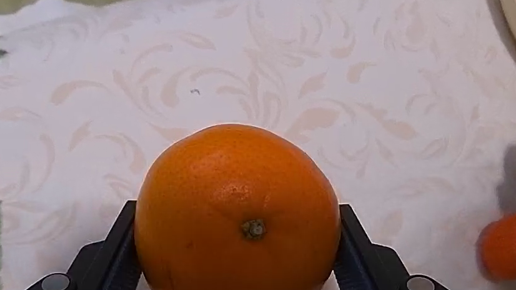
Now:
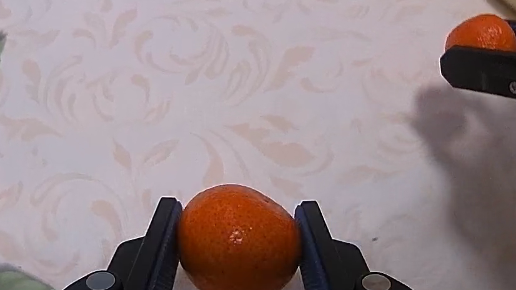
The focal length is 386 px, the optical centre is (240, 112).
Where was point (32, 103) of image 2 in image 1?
out of view
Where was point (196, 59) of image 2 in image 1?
hidden
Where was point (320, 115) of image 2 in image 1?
out of view
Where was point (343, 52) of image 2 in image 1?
[427, 211]
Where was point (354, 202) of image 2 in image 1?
out of view
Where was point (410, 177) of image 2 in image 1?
out of view
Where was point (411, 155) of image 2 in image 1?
out of view
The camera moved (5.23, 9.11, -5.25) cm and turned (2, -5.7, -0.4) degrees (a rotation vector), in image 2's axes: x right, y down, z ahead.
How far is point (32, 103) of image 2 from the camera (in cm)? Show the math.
Same point in image 1: out of view, so can't triangulate
Depth ≈ 18.0 cm
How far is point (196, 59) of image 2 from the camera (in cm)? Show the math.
Same point in image 1: hidden, so can't triangulate
Depth ≈ 20.3 cm
